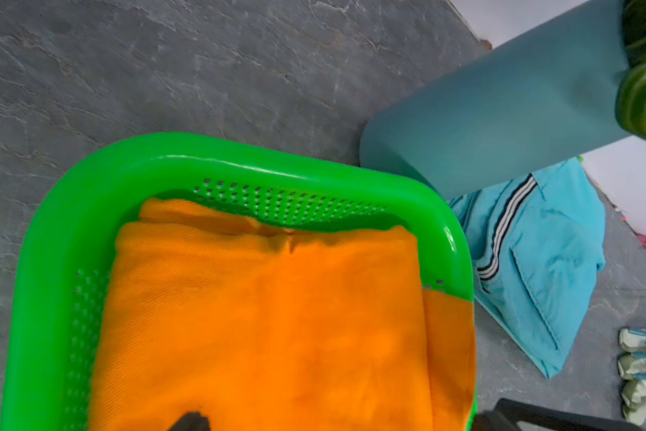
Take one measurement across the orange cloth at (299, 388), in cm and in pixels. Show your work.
Real size ≈ 22.3 cm
Opposite edges: (95, 363), (470, 409)
Size in the image = √((470 − 95)² + (409 − 363)²) = 378 px
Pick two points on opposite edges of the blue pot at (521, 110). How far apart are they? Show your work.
Real size ≈ 7.6 cm
Opposite edges: (484, 56), (541, 168)
Size in the image = √((541 − 484)² + (168 − 56)²) = 126 px
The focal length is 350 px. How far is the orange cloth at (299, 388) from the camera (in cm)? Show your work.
Depth = focal length × real size / size in the image = 350 × 22.3 / 378 = 20.6 cm
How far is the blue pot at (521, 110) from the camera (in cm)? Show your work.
Depth = focal length × real size / size in the image = 350 × 7.6 / 126 = 21.1 cm
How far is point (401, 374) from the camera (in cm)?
23.0
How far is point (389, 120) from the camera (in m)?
0.303
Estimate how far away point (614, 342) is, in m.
0.571
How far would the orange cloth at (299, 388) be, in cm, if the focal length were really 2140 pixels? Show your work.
Depth = focal length × real size / size in the image = 2140 × 22.3 / 378 = 126.2 cm
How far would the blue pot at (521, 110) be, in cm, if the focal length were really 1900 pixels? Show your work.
Depth = focal length × real size / size in the image = 1900 × 7.6 / 126 = 114.6 cm
